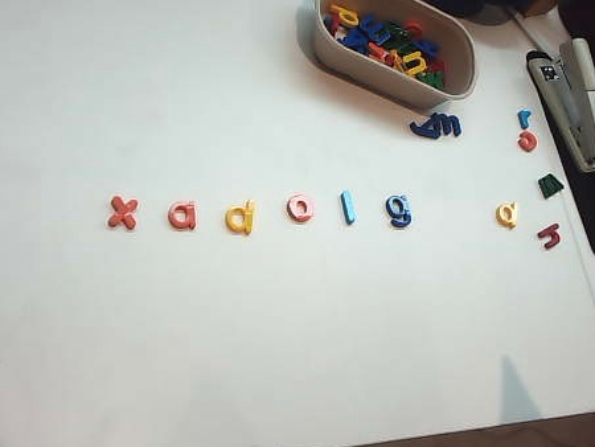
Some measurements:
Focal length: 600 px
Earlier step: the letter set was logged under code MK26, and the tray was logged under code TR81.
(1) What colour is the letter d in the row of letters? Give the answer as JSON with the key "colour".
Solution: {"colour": "yellow"}
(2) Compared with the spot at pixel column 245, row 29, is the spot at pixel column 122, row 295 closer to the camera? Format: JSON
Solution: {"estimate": true}
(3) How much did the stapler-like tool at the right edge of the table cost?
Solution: The photo can't show what that tool cost.
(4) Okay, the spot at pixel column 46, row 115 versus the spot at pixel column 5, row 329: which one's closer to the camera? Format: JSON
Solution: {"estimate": "spot at pixel column 5, row 329"}
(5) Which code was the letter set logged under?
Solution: The letter set was logged under code MK26.
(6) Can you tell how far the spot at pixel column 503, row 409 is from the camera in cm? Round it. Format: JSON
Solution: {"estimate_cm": 54}
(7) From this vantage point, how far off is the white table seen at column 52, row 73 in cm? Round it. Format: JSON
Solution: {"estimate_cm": 50}
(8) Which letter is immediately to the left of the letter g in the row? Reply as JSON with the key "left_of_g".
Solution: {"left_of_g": "l"}
